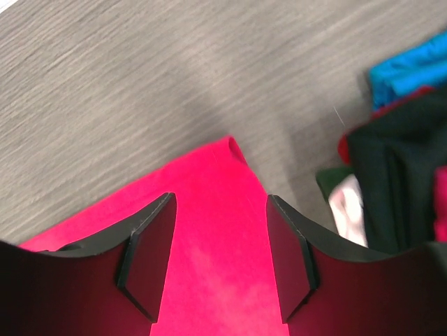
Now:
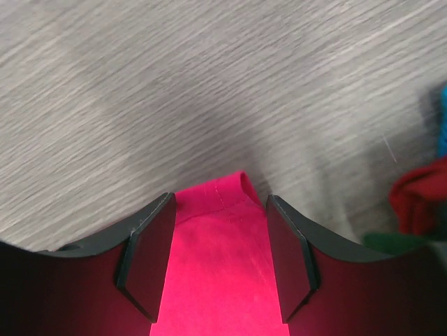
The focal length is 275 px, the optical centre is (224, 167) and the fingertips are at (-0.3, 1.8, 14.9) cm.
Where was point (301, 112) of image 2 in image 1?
[272, 91]
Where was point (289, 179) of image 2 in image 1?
[266, 140]
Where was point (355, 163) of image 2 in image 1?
[314, 128]
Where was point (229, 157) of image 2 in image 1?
[221, 125]
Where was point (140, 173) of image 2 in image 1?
[155, 141]
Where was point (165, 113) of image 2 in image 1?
[174, 95]
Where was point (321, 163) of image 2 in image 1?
[289, 128]
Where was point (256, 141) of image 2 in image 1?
[240, 113]
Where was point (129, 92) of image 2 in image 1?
[148, 80]
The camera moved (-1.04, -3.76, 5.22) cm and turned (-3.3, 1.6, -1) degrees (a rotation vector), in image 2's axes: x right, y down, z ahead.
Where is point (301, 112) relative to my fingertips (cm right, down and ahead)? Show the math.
In image 1: (272, 91)
Lens distortion: small
With the camera's turn undone = (272, 91) rotated by (3.3, -1.6, 1) degrees = (266, 75)
Parallax in y = 75 - 112 = -37 px
Pixels from centre = 75 - 167 = -92 px
Depth = (focal length * move down - pixels from centre * move ahead) / parallax = (275 * (-3.76) - (-92) * 5.22) / (-37) = (-1034 - (-480.24)) / (-37) = -553.76 / (-37) = 15.0 cm
Right of the camera = (x - centre x) * depth / focal length = (301 - 224) * 15.0 / 275 = 4.2 cm
Down from the camera = (y - centre y) * depth / focal length = (112 - 167) * 15.0 / 275 = -3.0 cm
Offset = (right, down, depth) - fingertips = (4.2, -3.0, 15.0) - (-0.3, 1.8, 14.9) = (4.5, -4.8, 0.1) cm
Is that point where the fingertips would close? no
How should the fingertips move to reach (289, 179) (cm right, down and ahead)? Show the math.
In image 1: (266, 140)
Lens distortion: small
With the camera's turn undone = (266, 140) rotated by (3.3, -1.6, 1) degrees = (259, 125)
Parallax in y = 125 - 179 = -54 px
Pixels from centre = 125 - 167 = -42 px
Depth = (focal length * move down - pixels from centre * move ahead) / parallax = (275 * (-3.76) - (-42) * 5.22) / (-54) = (-1034 - (-219.24)) / (-54) = -814.76 / (-54) = 15.1 cm
Right of the camera = (x - centre x) * depth / focal length = (289 - 224) * 15.1 / 275 = 3.6 cm
Down from the camera = (y - centre y) * depth / focal length = (179 - 167) * 15.1 / 275 = 0.7 cm
Offset = (right, down, depth) - fingertips = (3.6, 0.7, 15.1) - (-0.3, 1.8, 14.9) = (3.9, -1.1, 0.2) cm
Is that point where the fingertips would close? maybe
